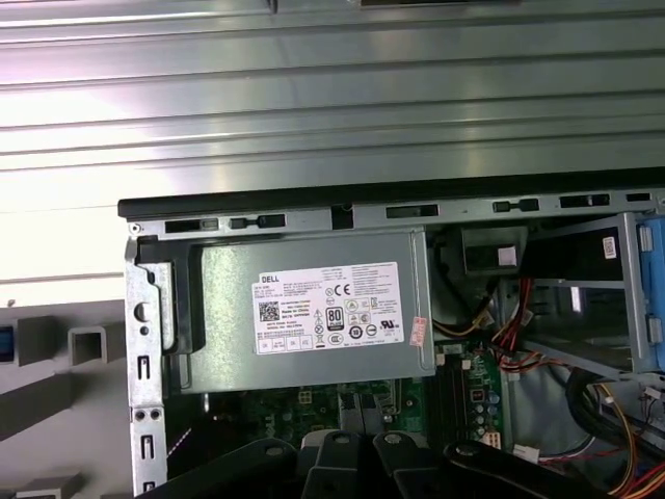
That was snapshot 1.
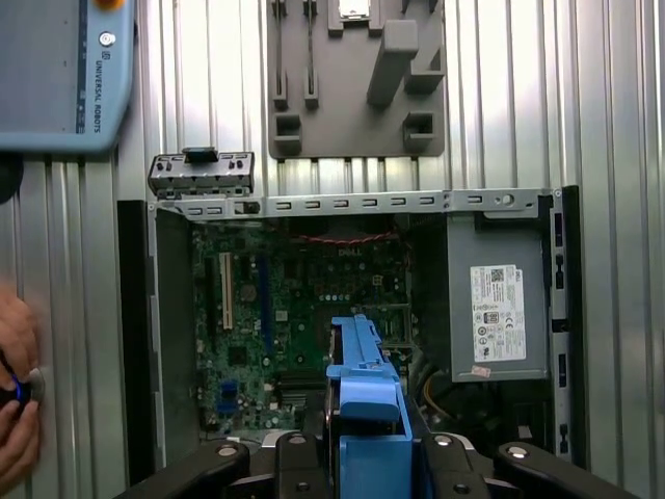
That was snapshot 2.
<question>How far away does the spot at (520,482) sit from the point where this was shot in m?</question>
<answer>0.101 m</answer>
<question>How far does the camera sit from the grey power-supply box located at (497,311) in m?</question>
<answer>0.333 m</answer>
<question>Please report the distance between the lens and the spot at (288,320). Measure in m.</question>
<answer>0.474 m</answer>
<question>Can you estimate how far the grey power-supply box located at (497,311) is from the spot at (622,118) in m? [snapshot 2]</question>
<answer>0.345 m</answer>
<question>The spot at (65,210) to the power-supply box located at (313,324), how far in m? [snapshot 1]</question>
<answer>0.290 m</answer>
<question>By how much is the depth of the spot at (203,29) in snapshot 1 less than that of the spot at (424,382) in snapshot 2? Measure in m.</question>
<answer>0.086 m</answer>
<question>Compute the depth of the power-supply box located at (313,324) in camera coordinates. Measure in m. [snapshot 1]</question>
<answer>0.215 m</answer>
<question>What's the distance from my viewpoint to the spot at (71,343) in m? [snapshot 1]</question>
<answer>0.321 m</answer>
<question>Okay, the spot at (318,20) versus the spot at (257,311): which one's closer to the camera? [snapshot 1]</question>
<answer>the spot at (257,311)</answer>
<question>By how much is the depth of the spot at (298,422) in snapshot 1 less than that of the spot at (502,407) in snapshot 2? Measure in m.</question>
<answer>0.124 m</answer>
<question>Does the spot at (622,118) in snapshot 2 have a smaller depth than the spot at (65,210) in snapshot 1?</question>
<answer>nope</answer>
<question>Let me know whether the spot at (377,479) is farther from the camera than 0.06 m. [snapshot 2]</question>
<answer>yep</answer>
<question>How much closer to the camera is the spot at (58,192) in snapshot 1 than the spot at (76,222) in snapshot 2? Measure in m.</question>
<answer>0.114 m</answer>
